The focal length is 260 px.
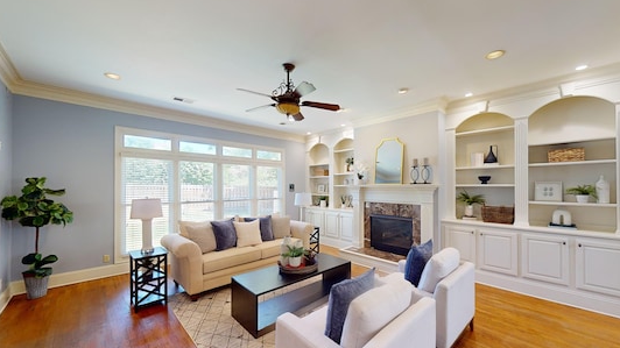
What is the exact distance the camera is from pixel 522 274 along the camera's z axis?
3.28 m

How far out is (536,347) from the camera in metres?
2.17

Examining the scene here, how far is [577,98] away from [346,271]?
383cm

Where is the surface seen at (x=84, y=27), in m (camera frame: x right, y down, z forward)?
(-1.93, -1.26, 2.44)

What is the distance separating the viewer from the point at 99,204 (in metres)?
4.21

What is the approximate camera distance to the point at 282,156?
6.60 metres

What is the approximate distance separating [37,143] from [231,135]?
9.30 ft

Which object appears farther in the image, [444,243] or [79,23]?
[444,243]

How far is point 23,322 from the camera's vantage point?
283cm

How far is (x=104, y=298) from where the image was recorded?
11.2 feet

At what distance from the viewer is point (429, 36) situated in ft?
7.83

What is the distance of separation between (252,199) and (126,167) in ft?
7.87

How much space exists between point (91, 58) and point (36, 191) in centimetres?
191

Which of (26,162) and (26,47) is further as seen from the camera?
(26,162)

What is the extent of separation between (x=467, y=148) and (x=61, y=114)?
6246 millimetres

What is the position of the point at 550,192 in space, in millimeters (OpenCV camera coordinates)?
(3312, 264, 3379)

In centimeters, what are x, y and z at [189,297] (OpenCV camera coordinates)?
(-153, 160, 339)

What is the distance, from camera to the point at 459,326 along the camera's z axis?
2.13m

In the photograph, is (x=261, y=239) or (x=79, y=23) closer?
(x=79, y=23)

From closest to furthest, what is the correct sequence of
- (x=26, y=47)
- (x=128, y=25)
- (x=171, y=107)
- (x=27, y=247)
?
(x=128, y=25) → (x=26, y=47) → (x=27, y=247) → (x=171, y=107)

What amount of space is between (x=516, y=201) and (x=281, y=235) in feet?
12.0

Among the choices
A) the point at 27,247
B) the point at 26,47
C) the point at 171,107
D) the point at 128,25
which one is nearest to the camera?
the point at 128,25

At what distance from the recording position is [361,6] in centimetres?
202
